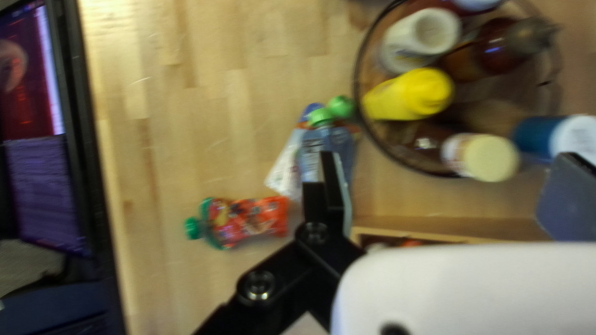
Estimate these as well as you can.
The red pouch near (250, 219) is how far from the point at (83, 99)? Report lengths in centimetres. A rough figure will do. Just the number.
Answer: 28
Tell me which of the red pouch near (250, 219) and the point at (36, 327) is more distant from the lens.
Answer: point at (36, 327)
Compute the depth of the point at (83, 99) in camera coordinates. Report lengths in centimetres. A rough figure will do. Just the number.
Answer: 49
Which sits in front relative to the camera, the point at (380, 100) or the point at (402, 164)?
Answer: point at (380, 100)
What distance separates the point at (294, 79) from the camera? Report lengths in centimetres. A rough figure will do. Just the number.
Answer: 49
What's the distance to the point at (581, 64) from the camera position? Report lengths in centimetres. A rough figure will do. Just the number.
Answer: 48
